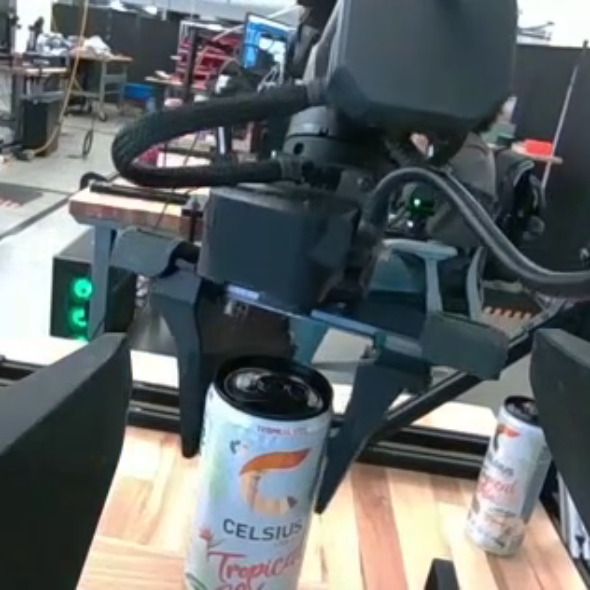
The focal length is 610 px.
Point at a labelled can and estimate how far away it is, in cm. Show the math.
Location: (266, 422)
Edges: (201, 469), (316, 484)
Apparent size = √((316 − 201)² + (484 − 469)²) = 116 px
True size ≈ 5.1 cm
Distance = focal length × true size / apparent size = 610 × 5.1 / 116 = 26.8 cm
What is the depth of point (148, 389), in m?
0.787
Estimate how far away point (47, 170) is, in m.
5.271
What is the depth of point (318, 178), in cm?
26.6
